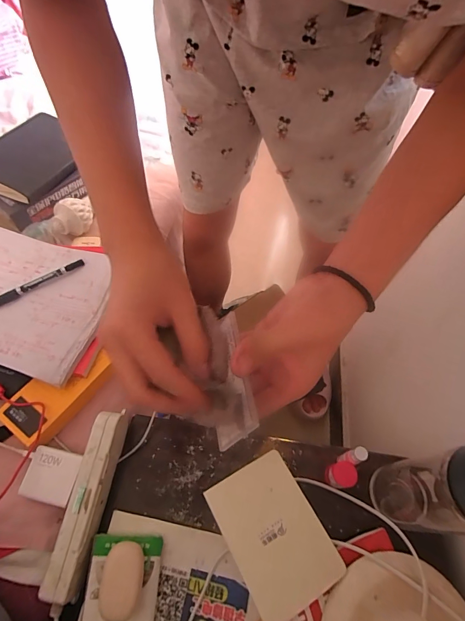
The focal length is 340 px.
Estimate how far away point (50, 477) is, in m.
0.391
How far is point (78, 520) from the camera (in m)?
0.371
